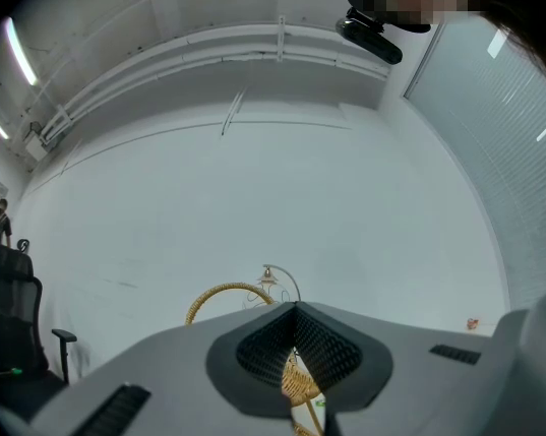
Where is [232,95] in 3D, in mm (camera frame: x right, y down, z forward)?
(-424, -1204, 1297)

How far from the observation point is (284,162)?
80.3cm

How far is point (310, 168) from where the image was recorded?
0.782m

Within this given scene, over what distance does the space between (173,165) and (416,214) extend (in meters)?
1.427

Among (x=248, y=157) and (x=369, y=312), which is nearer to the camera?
(x=369, y=312)

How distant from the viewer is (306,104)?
121.7cm

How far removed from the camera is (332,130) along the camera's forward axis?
3.127 ft

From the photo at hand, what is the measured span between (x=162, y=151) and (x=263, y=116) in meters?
0.741

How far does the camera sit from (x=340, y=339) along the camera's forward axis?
56 millimetres

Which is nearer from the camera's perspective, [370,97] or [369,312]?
[369,312]

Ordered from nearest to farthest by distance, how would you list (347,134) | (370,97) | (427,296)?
1. (427,296)
2. (347,134)
3. (370,97)

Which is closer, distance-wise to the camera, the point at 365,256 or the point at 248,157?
the point at 365,256

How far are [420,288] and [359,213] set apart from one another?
1.530 feet

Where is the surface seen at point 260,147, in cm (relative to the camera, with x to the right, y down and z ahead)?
(-7.6, -40.7, 86.2)

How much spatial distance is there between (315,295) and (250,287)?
0.393 meters

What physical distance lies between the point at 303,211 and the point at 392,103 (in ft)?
4.526

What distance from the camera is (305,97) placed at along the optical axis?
128.6 cm

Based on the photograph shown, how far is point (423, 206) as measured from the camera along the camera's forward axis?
0.666 metres

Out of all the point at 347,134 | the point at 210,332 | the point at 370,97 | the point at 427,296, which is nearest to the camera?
the point at 210,332

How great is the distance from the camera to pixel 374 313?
45.0 centimetres

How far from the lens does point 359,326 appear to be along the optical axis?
0.062m

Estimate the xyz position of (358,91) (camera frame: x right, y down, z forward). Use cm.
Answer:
(94.9, -152.2, 137.4)

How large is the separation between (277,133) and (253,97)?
0.744 m
